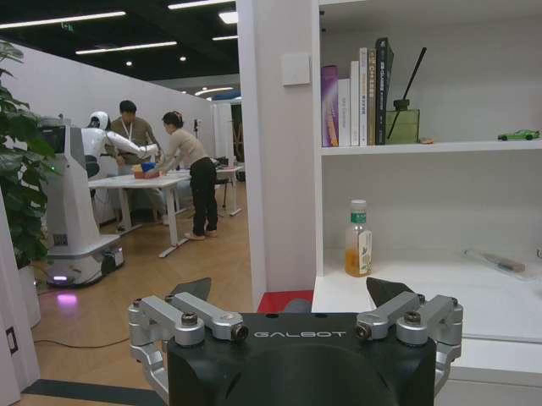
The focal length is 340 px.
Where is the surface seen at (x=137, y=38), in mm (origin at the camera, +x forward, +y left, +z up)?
(5809, 2357, 2960)

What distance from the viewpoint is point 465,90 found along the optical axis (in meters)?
0.959

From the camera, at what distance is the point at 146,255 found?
131.68 inches

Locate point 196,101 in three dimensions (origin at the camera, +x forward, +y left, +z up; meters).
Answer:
(6.311, 1.440, 1.994)

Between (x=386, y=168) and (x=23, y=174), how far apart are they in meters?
2.121

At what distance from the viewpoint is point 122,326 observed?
2059 millimetres

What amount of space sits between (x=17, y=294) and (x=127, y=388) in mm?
683

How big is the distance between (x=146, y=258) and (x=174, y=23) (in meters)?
4.194

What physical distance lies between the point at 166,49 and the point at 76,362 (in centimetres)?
549.5

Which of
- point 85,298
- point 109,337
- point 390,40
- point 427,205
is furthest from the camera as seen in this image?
point 85,298

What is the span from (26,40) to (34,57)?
2.821 metres

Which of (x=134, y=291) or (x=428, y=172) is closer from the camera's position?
(x=428, y=172)

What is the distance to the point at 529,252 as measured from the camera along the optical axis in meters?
1.005

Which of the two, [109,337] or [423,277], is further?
[109,337]

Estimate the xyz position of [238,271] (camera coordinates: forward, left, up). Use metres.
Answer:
(2.870, 0.289, -0.554)

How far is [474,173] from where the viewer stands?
3.281 ft

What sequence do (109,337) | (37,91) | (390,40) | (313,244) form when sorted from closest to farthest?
(390,40) < (313,244) < (109,337) < (37,91)

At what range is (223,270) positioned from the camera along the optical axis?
2903mm

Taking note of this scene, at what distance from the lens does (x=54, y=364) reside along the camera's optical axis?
69.01 inches

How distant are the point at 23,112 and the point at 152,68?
460.5 cm

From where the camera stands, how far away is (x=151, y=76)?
6.008 meters

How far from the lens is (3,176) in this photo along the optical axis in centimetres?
181.5

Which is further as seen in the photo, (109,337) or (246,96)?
(109,337)
